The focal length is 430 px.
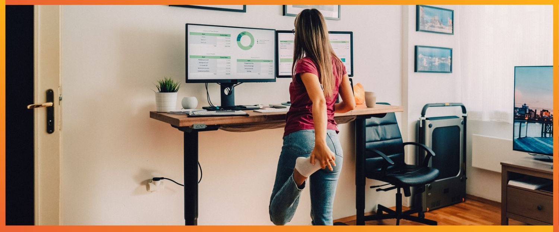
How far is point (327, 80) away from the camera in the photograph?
1.88m

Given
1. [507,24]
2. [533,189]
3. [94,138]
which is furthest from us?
[507,24]

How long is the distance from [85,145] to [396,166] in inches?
83.3

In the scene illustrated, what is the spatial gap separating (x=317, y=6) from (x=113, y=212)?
188cm

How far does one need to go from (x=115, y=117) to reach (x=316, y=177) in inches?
48.1

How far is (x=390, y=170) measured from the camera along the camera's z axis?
10.0 feet

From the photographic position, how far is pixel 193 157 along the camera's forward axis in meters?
2.16

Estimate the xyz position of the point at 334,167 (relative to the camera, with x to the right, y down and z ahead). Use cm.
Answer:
(25, 23, 190)

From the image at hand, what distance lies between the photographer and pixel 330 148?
1843mm

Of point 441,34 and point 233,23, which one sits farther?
point 441,34

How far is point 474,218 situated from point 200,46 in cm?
241

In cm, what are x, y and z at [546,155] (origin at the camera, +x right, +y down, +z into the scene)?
(189, 28, 301)

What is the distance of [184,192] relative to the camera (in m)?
2.20

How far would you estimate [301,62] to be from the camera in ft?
6.05

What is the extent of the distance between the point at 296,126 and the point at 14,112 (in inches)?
52.8

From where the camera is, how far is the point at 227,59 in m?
2.45

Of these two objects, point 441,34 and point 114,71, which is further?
point 441,34

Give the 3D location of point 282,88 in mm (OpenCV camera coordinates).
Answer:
(19, -186, 2908)

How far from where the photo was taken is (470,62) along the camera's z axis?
3.63m

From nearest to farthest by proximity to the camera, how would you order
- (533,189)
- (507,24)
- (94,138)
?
(94,138), (533,189), (507,24)

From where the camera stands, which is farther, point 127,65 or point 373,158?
point 373,158

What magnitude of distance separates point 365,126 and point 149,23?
5.00ft

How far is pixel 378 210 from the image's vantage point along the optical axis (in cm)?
336
